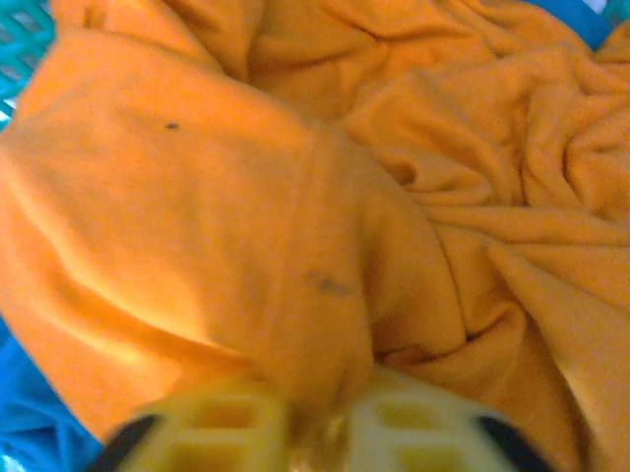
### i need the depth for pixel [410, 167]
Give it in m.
0.106 metres

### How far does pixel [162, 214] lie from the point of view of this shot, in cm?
8.7 centimetres

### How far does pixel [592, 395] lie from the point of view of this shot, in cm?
8.2 centimetres

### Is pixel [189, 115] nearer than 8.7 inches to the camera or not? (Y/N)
Y

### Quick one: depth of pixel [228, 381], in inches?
3.0 inches

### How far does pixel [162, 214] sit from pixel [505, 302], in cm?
8.5 centimetres

